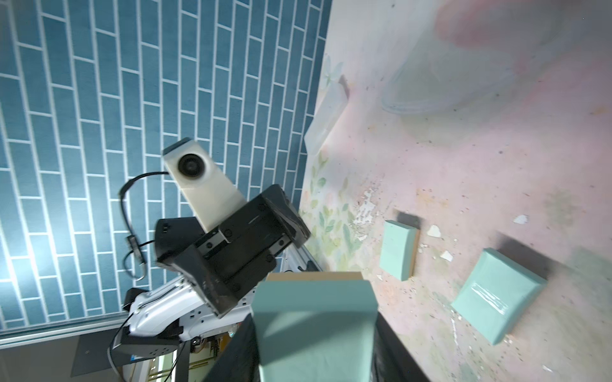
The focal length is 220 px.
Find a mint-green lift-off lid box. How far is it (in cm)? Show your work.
Location: (502, 287)
Edges: (477, 329), (516, 263)
Span in the image = √((516 − 477)² + (329 − 263)²) = 77 px
Physical span ≈ 8.1 cm
Depth = focal length × physical span / span in the image = 220 × 8.1 / 77 = 23.1 cm
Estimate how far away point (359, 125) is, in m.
0.482
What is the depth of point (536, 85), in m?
0.226
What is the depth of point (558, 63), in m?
0.212
